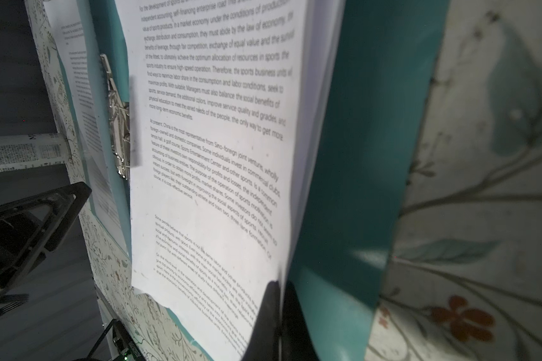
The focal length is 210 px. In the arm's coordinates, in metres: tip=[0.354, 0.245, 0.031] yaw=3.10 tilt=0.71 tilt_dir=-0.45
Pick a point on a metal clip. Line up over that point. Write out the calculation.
Metal clip: pixel (117, 106)
Where the gripper would land: (300, 272)
Error right in the image ~ -0.181 m
Error up in the image ~ 0.083 m
Image right, in the arm's axes = (cos(yaw), sin(yaw)) = (cos(3.10), sin(3.10)) = (-0.999, 0.042)
Image up, in the arm's axes = (-sin(yaw), cos(yaw)) = (-0.042, -0.999)
Move = error right * image right + error up * image up = -0.181 * (-0.999, 0.042) + 0.083 * (-0.042, -0.999) = (0.177, -0.091) m
New position = tip + move = (0.354, 0.245) + (0.177, -0.091) = (0.531, 0.154) m
Length of the move = sqrt(0.177**2 + (-0.091)**2) = 0.199 m
Lined up already (within 0.02 m)? 0.199 >= 0.02, so no
